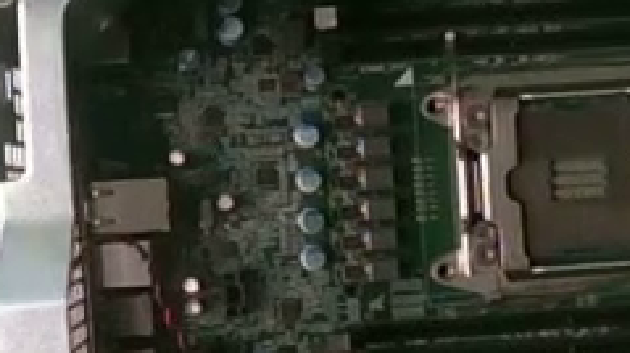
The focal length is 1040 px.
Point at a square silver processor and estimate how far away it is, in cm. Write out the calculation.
Position in the image: (578, 162)
Opposite edges: (567, 69), (581, 290)
Span in the image = √((581 - 567)² + (290 - 69)²) = 221 px
Real span ≈ 7.5 cm
Depth = focal length · real span / span in the image = 1040 · 7.5 / 221 = 35.3 cm
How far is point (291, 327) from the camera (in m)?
0.353
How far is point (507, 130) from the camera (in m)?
0.351
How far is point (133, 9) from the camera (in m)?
0.355
